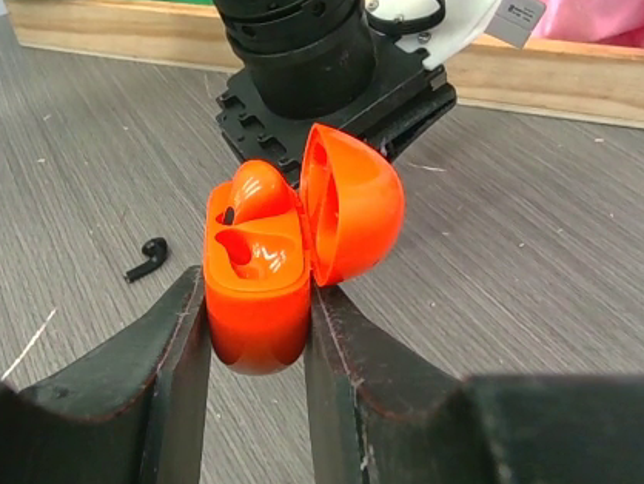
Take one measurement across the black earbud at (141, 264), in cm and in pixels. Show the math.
True size ≈ 3.2 cm
Edge pixels: (126, 280), (165, 241)
Size in the image = √((165 − 126)² + (280 − 241)²) = 55 px
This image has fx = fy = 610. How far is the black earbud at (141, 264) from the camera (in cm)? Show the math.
Depth = focal length × true size / size in the image = 610 × 3.2 / 55 = 35.5 cm
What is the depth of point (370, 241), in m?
0.108
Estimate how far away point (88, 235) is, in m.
0.372
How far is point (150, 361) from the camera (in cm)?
8.8
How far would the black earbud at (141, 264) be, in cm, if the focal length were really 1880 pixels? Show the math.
Depth = focal length × true size / size in the image = 1880 × 3.2 / 55 = 109.4 cm
